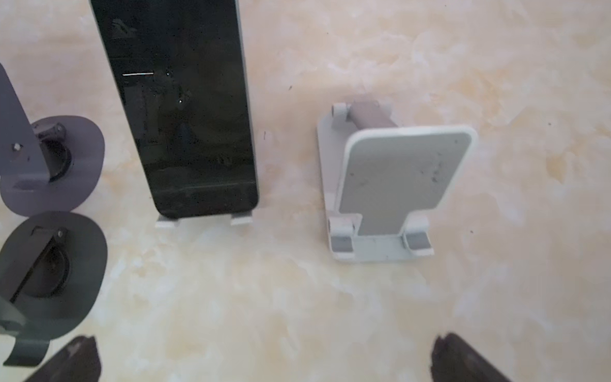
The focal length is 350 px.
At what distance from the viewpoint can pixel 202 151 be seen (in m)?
0.204

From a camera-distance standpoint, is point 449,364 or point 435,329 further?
point 435,329

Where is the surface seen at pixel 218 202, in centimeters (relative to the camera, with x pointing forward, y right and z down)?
(22.9, -5.9, 0.7)

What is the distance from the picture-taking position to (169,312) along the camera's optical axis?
9.23 inches

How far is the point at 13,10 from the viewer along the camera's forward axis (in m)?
0.300

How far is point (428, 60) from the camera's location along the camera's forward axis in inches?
12.33

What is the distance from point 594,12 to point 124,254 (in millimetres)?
452

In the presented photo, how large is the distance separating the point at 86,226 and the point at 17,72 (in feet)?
0.537

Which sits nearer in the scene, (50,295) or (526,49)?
(50,295)

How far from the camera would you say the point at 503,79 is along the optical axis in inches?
12.30

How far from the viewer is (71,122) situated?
0.268 metres

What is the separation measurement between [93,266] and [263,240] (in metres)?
0.123

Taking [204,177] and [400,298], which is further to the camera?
[400,298]

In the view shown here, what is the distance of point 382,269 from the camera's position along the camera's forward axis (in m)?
0.255

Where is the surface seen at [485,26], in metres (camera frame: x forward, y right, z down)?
(0.330, 0.162, -0.142)

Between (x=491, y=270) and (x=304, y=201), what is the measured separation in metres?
0.134

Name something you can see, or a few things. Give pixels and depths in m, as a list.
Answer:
- phone [173,88]: 0.177 m
- stand [167,222]: 0.229 m

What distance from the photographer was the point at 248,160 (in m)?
0.212
